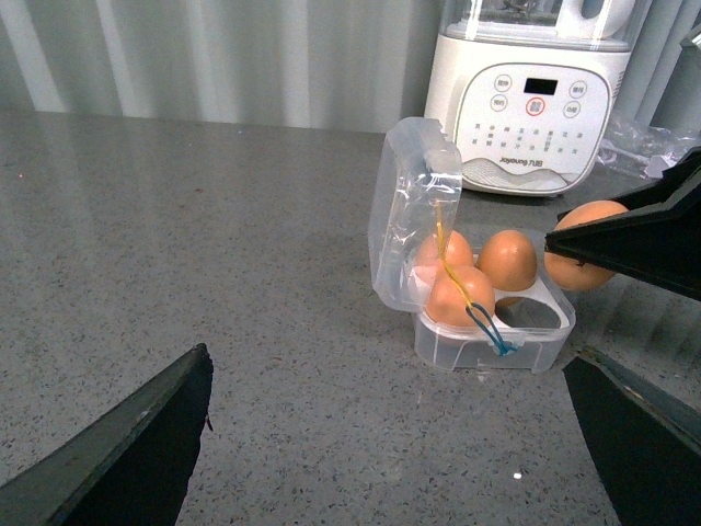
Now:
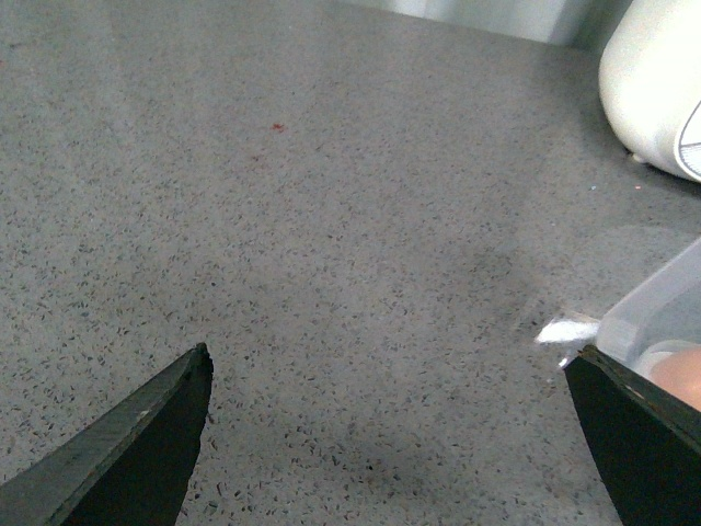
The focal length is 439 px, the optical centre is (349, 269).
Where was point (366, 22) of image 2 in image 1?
[267, 133]
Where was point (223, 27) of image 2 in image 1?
[162, 144]
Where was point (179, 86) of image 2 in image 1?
[128, 175]
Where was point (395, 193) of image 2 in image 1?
[278, 215]
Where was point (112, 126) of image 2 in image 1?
[80, 199]
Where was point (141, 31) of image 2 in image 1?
[101, 150]
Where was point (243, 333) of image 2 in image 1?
[169, 284]
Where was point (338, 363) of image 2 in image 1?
[231, 291]
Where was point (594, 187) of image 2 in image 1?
hidden
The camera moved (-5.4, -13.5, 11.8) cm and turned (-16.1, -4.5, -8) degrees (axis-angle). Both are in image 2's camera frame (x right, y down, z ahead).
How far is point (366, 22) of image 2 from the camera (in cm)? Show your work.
Match in image 1: (267, 133)
Lens distortion: small
Without the rotation = (267, 133) rotated by (16.1, 4.5, 8) degrees = (325, -26)
Shift in y = -26 − 22 = -48 px
Pixels from centre = -26 − 269 = -295 px
Depth = (focal length × move down − pixels from centre × move ahead) ÷ shift = (439 × (-13.5) − (-295) × 11.8) ÷ (-48) = (-5926.5 − (-3481)) ÷ (-48) = -2445.5 ÷ (-48) = 50.9 cm
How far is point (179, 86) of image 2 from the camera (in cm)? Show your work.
Match in image 1: (128, 175)
Lens distortion: small
Without the rotation = (128, 175) rotated by (16.1, 4.5, 8) degrees = (172, 9)
Shift in y = 9 − 86 = -77 px
Pixels from centre = 9 − 269 = -260 px
Depth = (focal length × move down − pixels from centre × move ahead) ÷ shift = (439 × (-13.5) − (-260) × 11.8) ÷ (-77) = (-5926.5 − (-3068)) ÷ (-77) = -2858.5 ÷ (-77) = 37.1 cm
